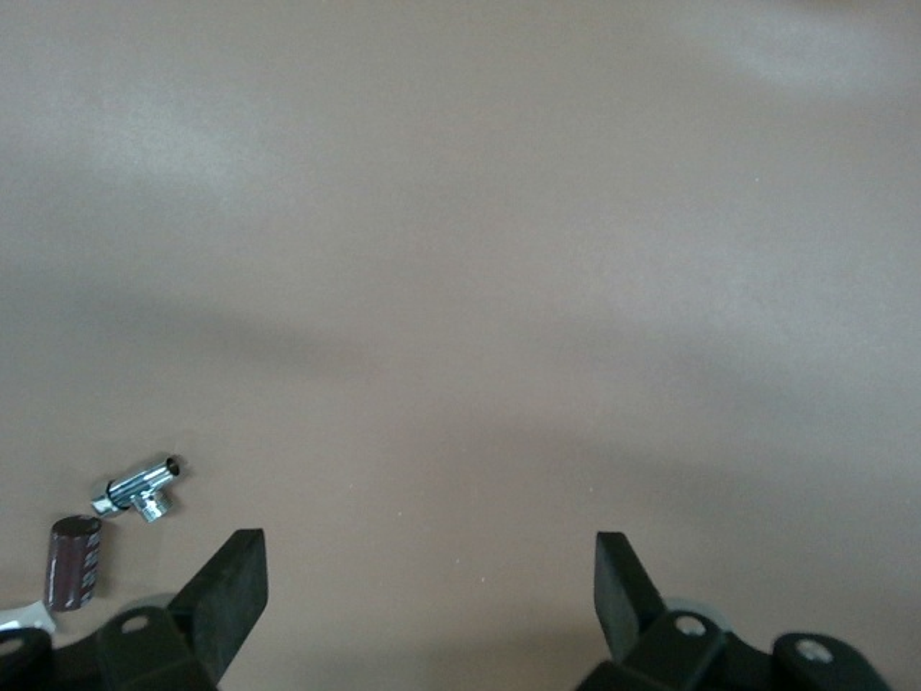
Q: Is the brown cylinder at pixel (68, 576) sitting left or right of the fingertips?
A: left
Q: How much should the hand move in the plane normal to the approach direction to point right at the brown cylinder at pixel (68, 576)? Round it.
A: left by 0.27 meters, then down by 0.12 meters
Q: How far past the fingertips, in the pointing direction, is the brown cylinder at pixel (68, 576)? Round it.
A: 0.22 meters
